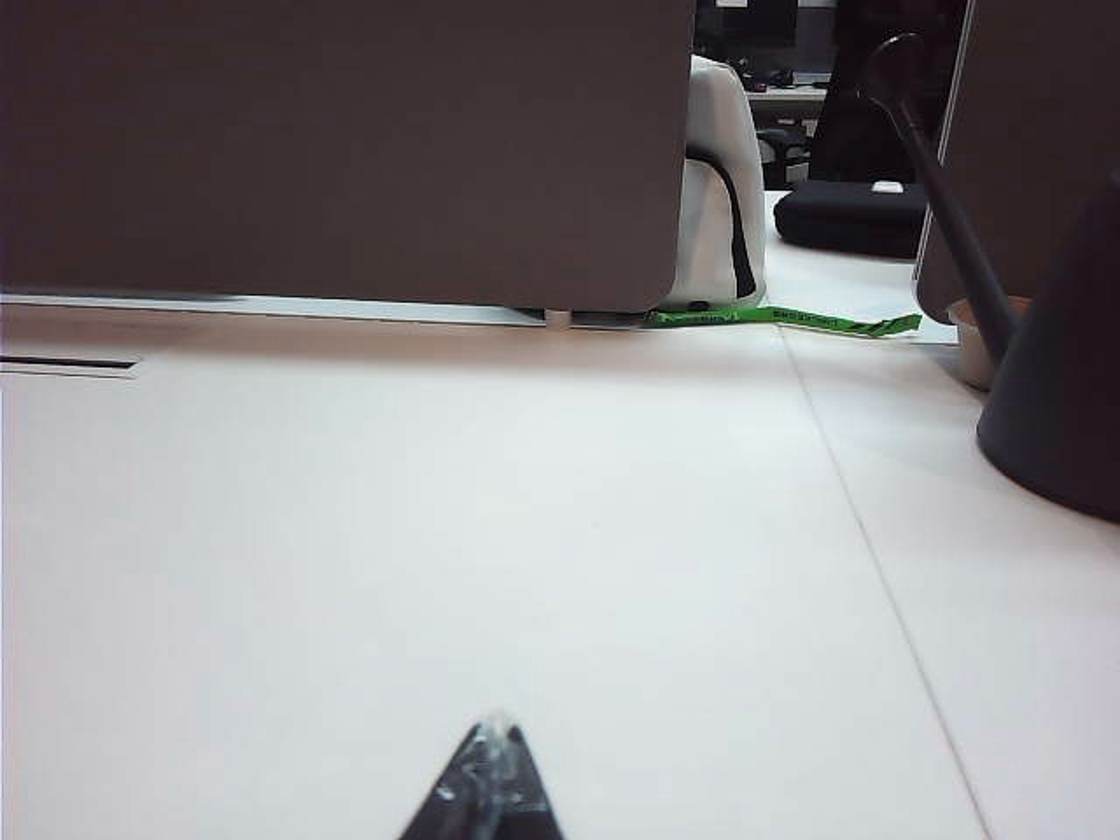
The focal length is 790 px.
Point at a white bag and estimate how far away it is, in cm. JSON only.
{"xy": [721, 219], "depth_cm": 73.0}
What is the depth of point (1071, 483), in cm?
45.0
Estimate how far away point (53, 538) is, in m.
0.41
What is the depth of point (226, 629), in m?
0.35
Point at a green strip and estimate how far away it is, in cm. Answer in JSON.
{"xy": [788, 319], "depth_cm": 73.7}
